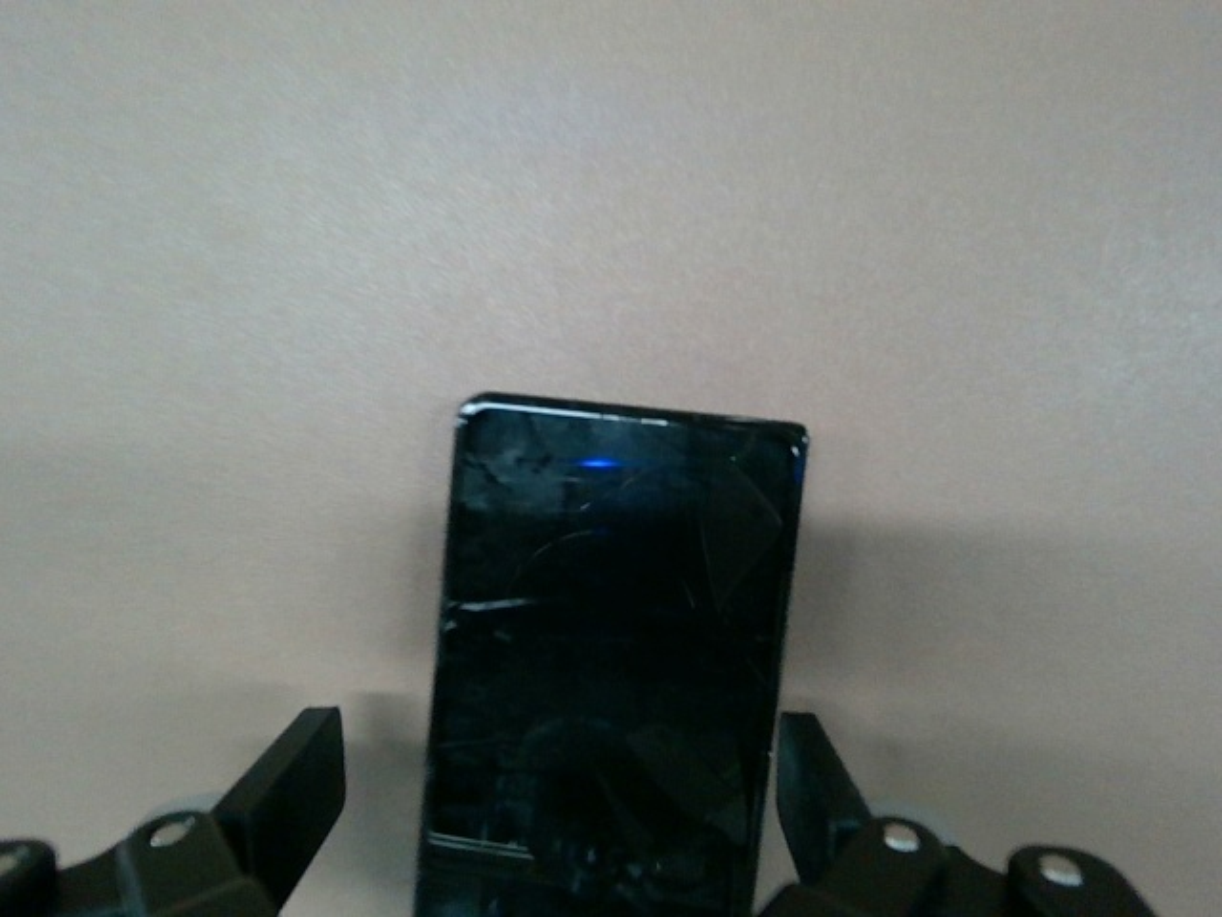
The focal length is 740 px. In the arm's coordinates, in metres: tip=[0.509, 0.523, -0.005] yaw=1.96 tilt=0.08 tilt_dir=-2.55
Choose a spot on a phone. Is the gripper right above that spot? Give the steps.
Phone: pixel (621, 539)
Spot straight below the gripper: (567, 730)
Offset right in the picture ≈ 0.013 m
Offset up in the picture ≈ 0.045 m
Picture right, in the arm's axes = (cos(yaw), sin(yaw)) = (cos(1.96), sin(1.96)) = (-0.379, 0.925)
Picture up, in the arm's axes = (-sin(yaw), cos(yaw)) = (-0.925, -0.379)
Move = offset right · picture right + offset up · picture up = 0.013 · (-0.379, 0.925) + 0.045 · (-0.925, -0.379) = (-0.047, -0.005) m
New position = tip + move = (0.509, 0.523) + (-0.047, -0.005) = (0.462, 0.518) m
Length of the move = √((-0.047)² + (-0.005)²) = 0.047 m
Lined up (within 0.02 m)? 0.047 ≥ 0.02, so no
